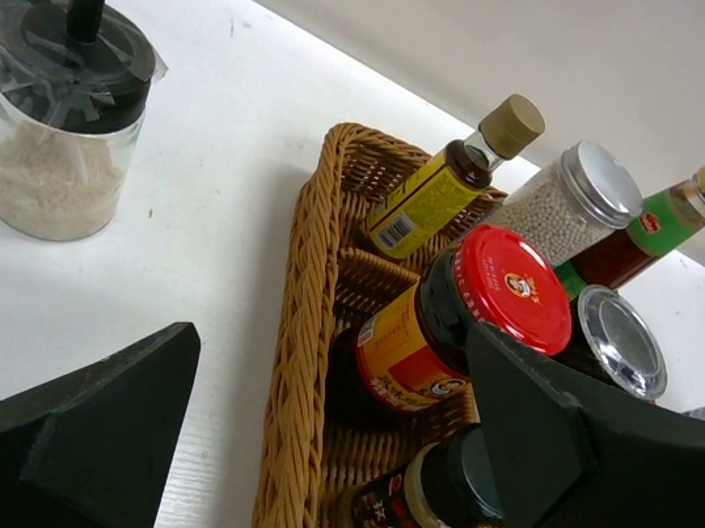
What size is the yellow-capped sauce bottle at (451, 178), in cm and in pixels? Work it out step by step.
Physical size ≈ 13.9 cm
Opposite edges: (374, 247), (534, 105)
Size in pixels = √((534 − 374)² + (247 − 105)²) = 214 px
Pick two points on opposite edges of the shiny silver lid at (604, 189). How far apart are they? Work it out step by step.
Physical size ≈ 5.5 cm
Opposite edges: (572, 147), (629, 220)
Size in pixels = √((629 − 572)² + (220 − 147)²) = 93 px
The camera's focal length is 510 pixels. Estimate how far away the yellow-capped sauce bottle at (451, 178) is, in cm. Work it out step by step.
Distance from the camera = focal length × physical size ÷ size in pixels = 510 × 13.9 ÷ 214 = 33.1 cm
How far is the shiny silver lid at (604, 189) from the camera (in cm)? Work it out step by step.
Distance from the camera = focal length × physical size ÷ size in pixels = 510 × 5.5 ÷ 93 = 30.2 cm
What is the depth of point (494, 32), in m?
0.550
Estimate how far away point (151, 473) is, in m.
0.117
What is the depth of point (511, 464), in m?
0.110
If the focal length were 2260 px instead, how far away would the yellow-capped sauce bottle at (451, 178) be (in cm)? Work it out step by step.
Distance from the camera = focal length × physical size ÷ size in pixels = 2260 × 13.9 ÷ 214 = 146.8 cm
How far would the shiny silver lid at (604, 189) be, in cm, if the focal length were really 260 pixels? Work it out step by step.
Distance from the camera = focal length × physical size ÷ size in pixels = 260 × 5.5 ÷ 93 = 15.4 cm
